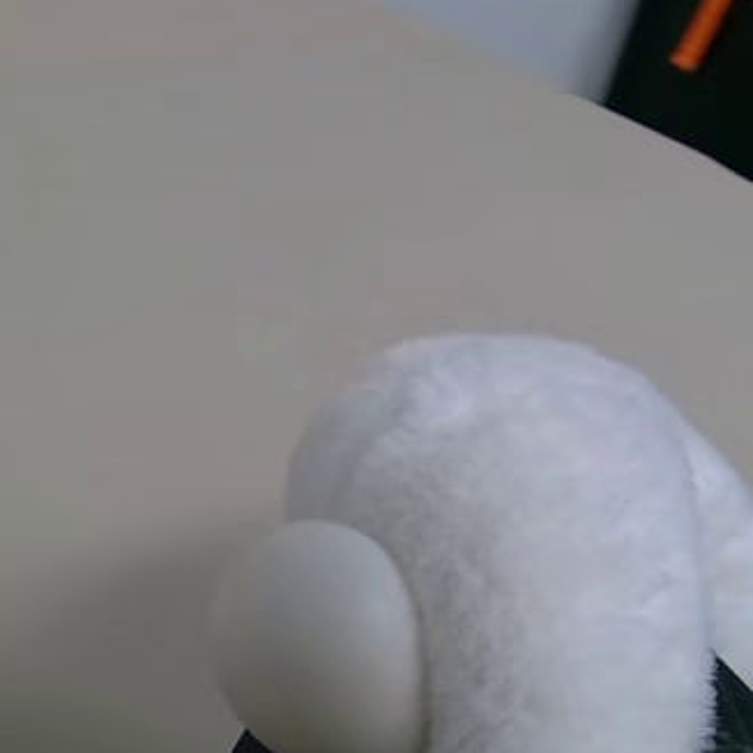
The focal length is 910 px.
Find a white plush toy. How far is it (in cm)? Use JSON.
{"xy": [510, 574], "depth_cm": 6.1}
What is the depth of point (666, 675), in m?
0.062
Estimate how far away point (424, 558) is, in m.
0.064
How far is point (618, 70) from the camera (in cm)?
94.4
